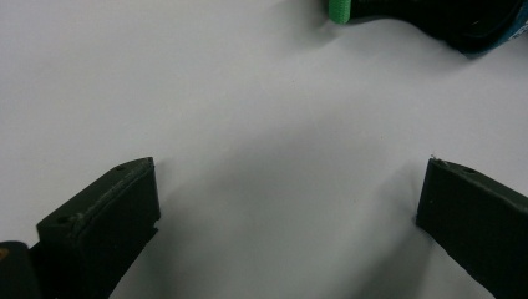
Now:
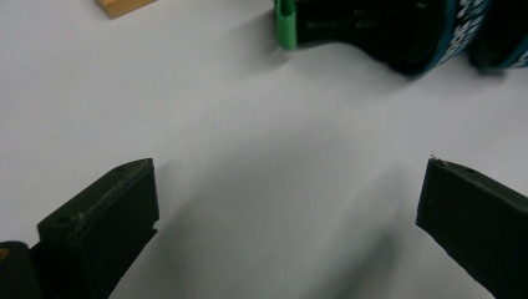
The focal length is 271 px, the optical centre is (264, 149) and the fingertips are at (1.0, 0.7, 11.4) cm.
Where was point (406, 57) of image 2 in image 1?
[469, 33]
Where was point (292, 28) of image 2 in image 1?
out of view
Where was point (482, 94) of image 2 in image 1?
out of view
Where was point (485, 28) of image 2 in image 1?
out of view
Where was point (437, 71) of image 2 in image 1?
[505, 48]
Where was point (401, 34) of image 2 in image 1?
[465, 7]
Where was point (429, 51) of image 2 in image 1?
[502, 23]
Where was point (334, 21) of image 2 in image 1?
out of view
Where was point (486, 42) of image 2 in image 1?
out of view
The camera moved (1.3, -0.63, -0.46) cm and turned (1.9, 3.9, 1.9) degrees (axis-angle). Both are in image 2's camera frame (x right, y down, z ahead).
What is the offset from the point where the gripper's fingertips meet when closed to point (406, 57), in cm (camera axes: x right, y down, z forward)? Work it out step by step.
Match in image 1: (469, 33)
Lens distortion: small
Without the rotation = (469, 33) rotated by (-1.9, -3.9, -1.9) degrees = (435, 43)
Parallax in x = 435 - 406 = 29 px
Pixels from centre = 435 - 264 = 171 px
Depth = (focal length · move right - pixels from centre · move ahead) / parallax = (271 · 1.3 - 171 · (-0.46)) / 29 = (352.3 - (-78.66)) / 29 = 430.96 / 29 = 14.9 cm
Right of the camera = (x - centre x) · depth / focal length = (406 - 264) · 14.9 / 271 = 7.8 cm
Down from the camera = (y - centre y) · depth / focal length = (57 - 149) · 14.9 / 271 = -5.1 cm
From the fingertips = (right, down, depth) - fingertips = (7.8, -5.1, 14.9) - (1.0, 0.7, 11.4) = (6.8, -5.8, 3.5) cm
Is that point where the fingertips would close? no
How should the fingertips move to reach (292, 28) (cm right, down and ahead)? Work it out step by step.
Match in image 1: out of view, so can't triangulate
Depth ≈ 12.8 cm
Right of the camera = (x - centre x) · depth / focal length = (292 - 264) · 12.8 / 271 = 1.3 cm
Down from the camera = (y - centre y) · depth / focal length = (28 - 149) · 12.8 / 271 = -5.7 cm
From the fingertips = (right, down, depth) - fingertips = (1.3, -5.7, 12.8) - (1.0, 0.7, 11.4) = (0.3, -6.4, 1.4) cm
Is that point where the fingertips would close? no
